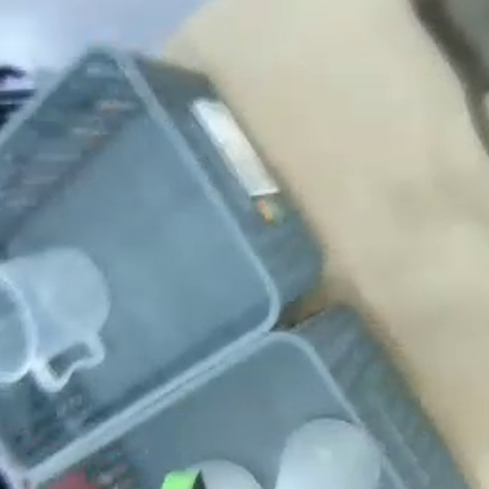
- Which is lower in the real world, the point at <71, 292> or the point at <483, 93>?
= point at <483, 93>
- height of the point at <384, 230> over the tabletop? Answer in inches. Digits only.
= 0.0
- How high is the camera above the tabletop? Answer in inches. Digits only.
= 19.7
